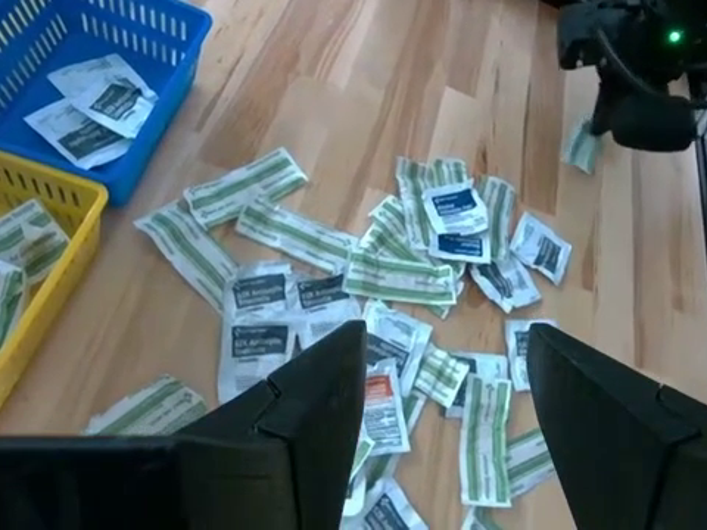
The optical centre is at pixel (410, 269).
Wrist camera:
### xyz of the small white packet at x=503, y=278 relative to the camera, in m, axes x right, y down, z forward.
(0.077, 0.008, 0.393)

